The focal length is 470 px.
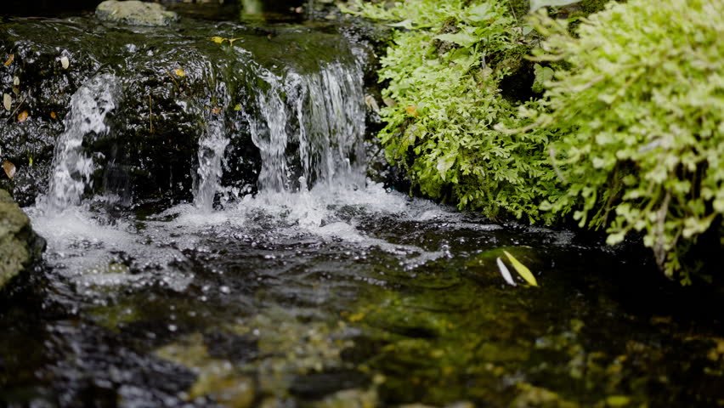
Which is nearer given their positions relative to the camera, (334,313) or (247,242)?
(334,313)

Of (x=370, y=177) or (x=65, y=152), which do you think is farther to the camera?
(x=370, y=177)

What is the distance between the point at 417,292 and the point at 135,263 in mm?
1941

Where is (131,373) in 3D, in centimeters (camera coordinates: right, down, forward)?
(-106, 78, 214)

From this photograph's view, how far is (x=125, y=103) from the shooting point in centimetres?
431

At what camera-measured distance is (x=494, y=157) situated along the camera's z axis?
4.08 meters

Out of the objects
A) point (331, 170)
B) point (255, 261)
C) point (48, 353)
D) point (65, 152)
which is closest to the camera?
point (48, 353)

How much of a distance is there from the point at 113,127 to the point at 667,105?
14.1 feet

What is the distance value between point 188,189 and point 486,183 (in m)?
2.84

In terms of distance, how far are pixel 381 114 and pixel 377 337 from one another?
273cm

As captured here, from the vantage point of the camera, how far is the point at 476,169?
4016 millimetres

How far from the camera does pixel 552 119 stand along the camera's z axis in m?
2.96

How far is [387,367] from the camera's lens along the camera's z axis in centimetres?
224

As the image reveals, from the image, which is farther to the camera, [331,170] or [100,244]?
[331,170]

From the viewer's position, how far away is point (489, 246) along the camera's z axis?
3.74 meters

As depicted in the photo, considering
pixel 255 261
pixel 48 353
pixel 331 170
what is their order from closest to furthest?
pixel 48 353 < pixel 255 261 < pixel 331 170

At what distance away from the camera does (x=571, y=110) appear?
3041mm

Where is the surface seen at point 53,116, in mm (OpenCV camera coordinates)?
(-2857, -813, 4328)

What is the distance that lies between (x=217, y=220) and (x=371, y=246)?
1.45 m

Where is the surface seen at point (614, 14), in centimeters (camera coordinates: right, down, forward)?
(156, -117, 289)

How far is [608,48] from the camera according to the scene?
8.61 ft

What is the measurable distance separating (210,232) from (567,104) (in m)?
2.86

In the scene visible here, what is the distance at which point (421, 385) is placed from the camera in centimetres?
212
